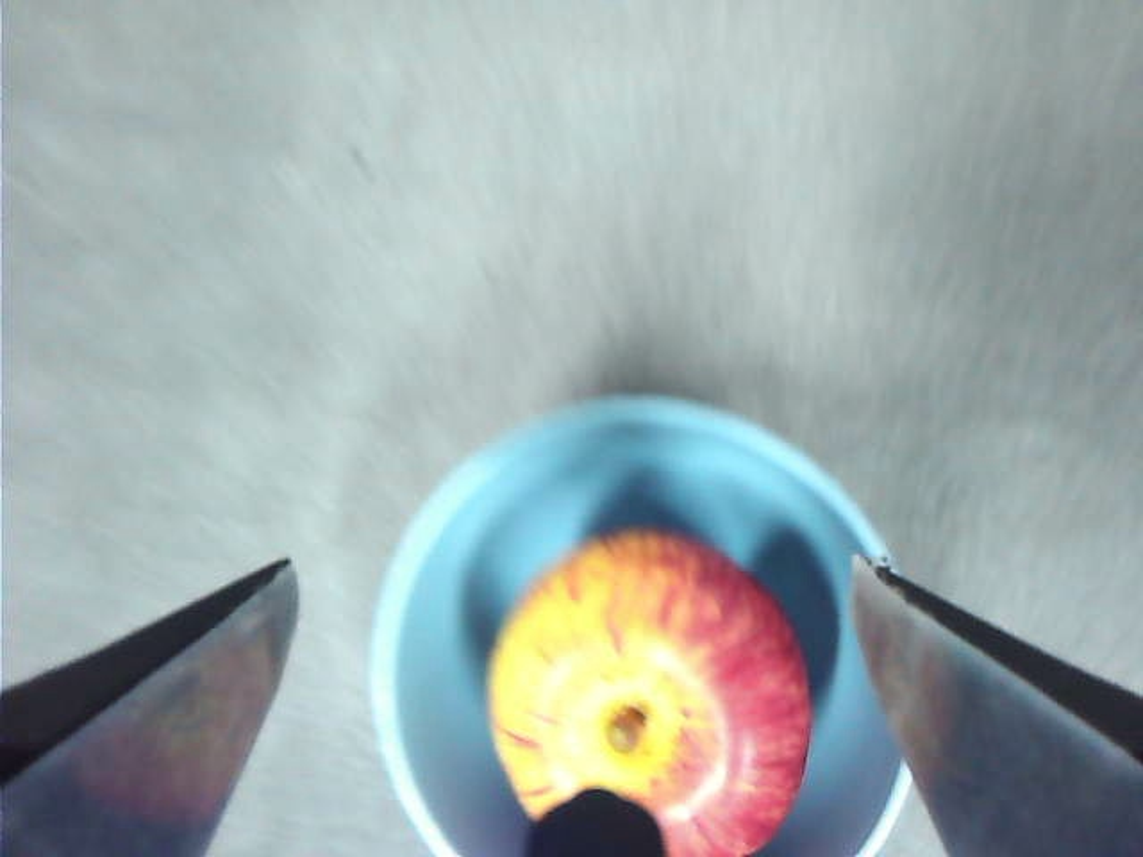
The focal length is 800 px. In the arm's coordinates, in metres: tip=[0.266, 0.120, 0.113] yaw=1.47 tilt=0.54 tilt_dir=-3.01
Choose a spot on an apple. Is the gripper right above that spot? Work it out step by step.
Apple: pixel (652, 686)
Spot straight below the gripper: (608, 575)
Offset right in the picture ≈ 0.009 m
Offset up in the picture ≈ -0.023 m
Picture right, in the arm's axes = (cos(yaw), sin(yaw)) = (cos(1.47), sin(1.47)) = (0.101, 0.995)
Picture up, in the arm's axes = (-sin(yaw), cos(yaw)) = (-0.995, 0.101)
Move = offset right × picture right + offset up × picture up = 0.009 × (0.101, 0.995) + (-0.023) × (-0.995, 0.101) = (0.024, 0.007) m
Target = tip + move = (0.266, 0.120) + (0.024, 0.007) = (0.290, 0.127) m
Distance to move = √(0.024² + 0.007²) = 0.025 m
Lined up (within 0.02 m)? 0.025 ≥ 0.02, so no
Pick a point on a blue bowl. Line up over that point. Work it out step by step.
Blue bowl: pixel (449, 625)
Spot straight below the gripper: (608, 575)
Offset right in the picture ≈ -0.045 m
Offset up in the picture ≈ -0.015 m
Picture right, in the arm's axes = (cos(yaw), sin(yaw)) = (cos(1.47), sin(1.47)) = (0.101, 0.995)
Picture up, in the arm's axes = (-sin(yaw), cos(yaw)) = (-0.995, 0.101)
Move = offset right × picture right + offset up × picture up = -0.045 × (0.101, 0.995) + (-0.015) × (-0.995, 0.101) = (0.010, -0.046) m
Target = tip + move = (0.266, 0.120) + (0.010, -0.046) = (0.276, 0.074) m
Distance to move = √(0.010² + (-0.046)²) = 0.047 m
Lined up before moving (within 0.02 m)? 0.047 ≥ 0.02, so no
